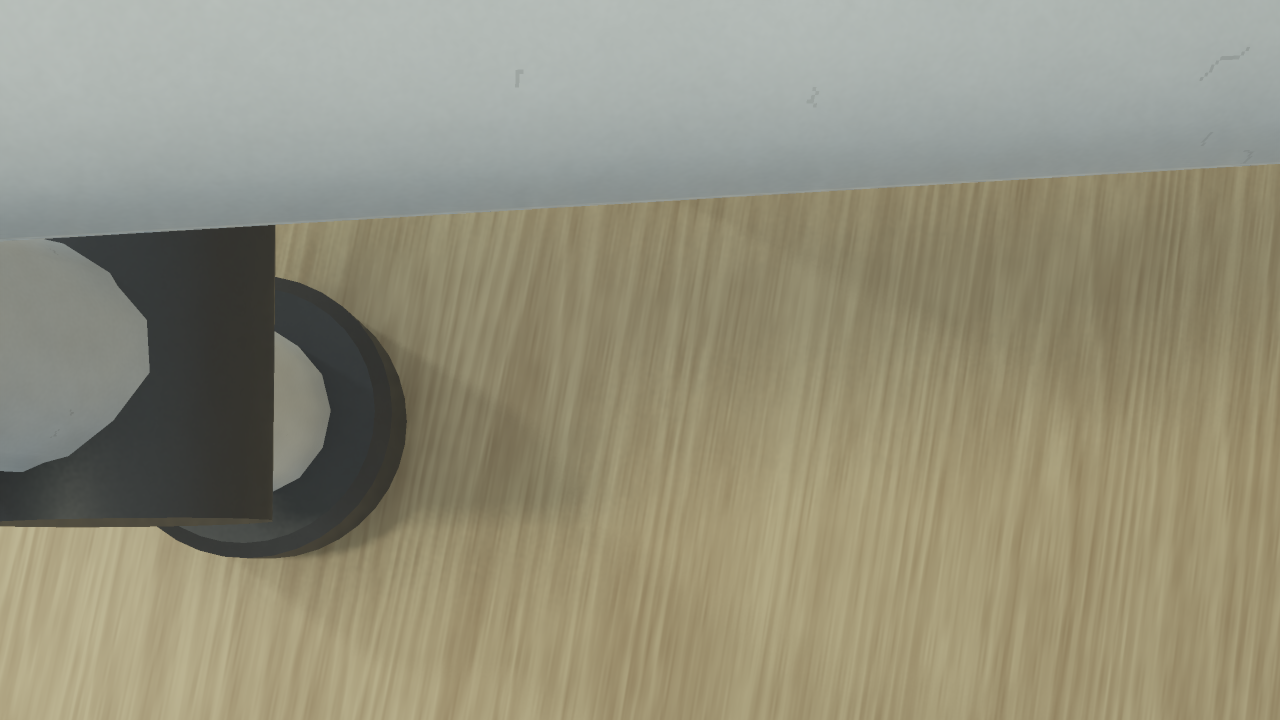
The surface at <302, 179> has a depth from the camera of one hundred forty-eight millimetres.
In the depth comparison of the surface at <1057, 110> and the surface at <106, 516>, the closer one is the surface at <1057, 110>.
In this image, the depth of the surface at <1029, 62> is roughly one hundred fifty-six millimetres.
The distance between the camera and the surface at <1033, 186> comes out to four hundred sixty-three millimetres.
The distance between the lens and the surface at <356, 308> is four hundred fifty-eight millimetres.
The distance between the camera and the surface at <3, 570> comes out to four hundred forty-eight millimetres.
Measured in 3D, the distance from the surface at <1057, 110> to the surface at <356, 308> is three hundred twenty-three millimetres.
